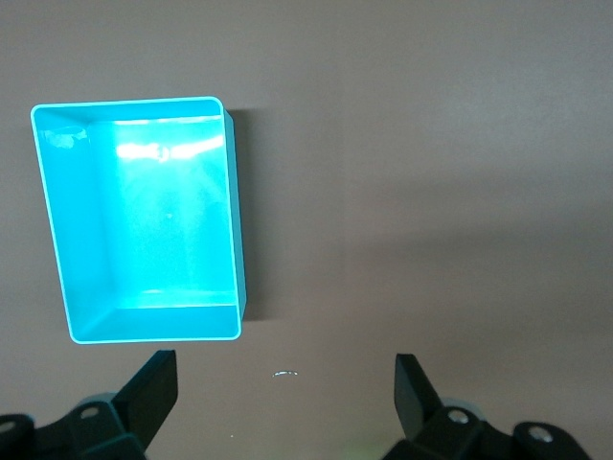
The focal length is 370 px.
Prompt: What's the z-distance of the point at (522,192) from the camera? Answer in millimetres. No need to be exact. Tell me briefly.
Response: I'd say 574 millimeters.

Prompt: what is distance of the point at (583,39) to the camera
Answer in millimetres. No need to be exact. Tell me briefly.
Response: It's roughly 530 millimeters from the lens.

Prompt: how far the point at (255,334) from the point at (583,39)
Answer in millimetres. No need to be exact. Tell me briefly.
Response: I get 667 millimeters.

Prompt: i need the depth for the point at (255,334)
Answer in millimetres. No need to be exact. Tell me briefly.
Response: About 622 millimeters.

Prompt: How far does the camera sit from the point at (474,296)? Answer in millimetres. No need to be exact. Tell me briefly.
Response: Roughly 607 millimeters.

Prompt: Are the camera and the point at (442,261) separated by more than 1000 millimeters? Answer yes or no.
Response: no

